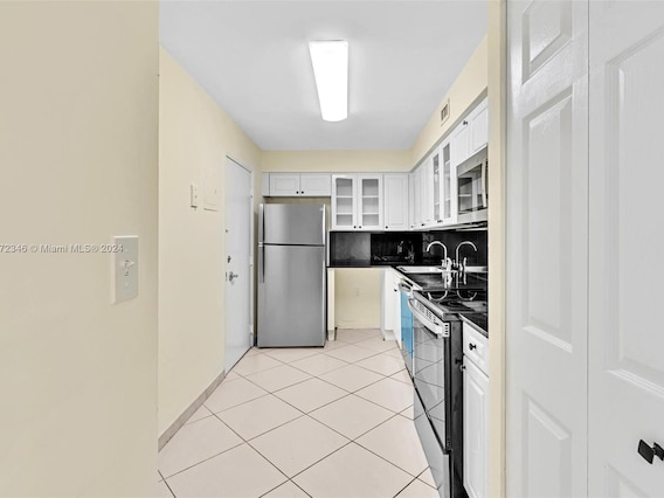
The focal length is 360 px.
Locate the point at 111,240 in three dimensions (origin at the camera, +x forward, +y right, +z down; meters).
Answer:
(0.70, -0.41, -0.02)

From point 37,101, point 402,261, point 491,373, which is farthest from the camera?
point 402,261

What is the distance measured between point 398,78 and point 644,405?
253cm

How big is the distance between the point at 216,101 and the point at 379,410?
2.80 metres

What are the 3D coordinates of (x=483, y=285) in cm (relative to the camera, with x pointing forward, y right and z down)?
(274, 116, 28)

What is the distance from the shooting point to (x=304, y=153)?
4.76m

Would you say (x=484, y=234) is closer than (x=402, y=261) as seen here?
Yes

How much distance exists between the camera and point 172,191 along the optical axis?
2.41 meters

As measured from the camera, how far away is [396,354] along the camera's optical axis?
12.8 ft

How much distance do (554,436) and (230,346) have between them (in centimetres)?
311

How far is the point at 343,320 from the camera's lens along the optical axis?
5033 mm

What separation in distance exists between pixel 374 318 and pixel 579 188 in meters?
4.35

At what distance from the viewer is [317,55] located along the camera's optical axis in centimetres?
225

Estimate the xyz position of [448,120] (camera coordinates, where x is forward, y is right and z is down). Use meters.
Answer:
(2.84, 0.92, -1.01)

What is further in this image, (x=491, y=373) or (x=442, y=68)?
(x=442, y=68)

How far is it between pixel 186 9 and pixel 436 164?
2324 mm

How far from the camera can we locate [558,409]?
906 mm

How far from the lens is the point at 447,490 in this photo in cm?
164

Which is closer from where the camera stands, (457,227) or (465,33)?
(465,33)

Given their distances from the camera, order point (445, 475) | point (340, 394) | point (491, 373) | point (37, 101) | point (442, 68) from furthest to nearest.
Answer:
1. point (340, 394)
2. point (442, 68)
3. point (445, 475)
4. point (491, 373)
5. point (37, 101)

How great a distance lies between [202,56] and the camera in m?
2.38

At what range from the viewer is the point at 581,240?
0.82m

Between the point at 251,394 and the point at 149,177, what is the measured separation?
2.53 m
